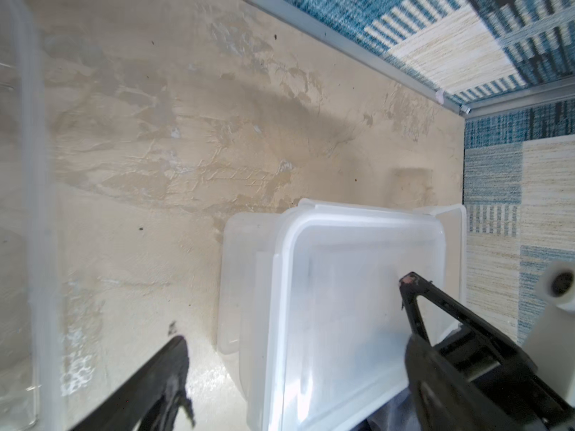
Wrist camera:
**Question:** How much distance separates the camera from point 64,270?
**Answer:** Approx. 16.4 cm.

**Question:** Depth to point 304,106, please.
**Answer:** Approx. 27.5 cm.

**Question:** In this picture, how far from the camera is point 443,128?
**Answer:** Approx. 48.8 cm.

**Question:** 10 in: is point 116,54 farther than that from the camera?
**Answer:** No.

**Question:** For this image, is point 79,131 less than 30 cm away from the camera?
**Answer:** Yes.

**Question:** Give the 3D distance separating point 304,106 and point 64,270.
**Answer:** Approx. 25.0 cm.

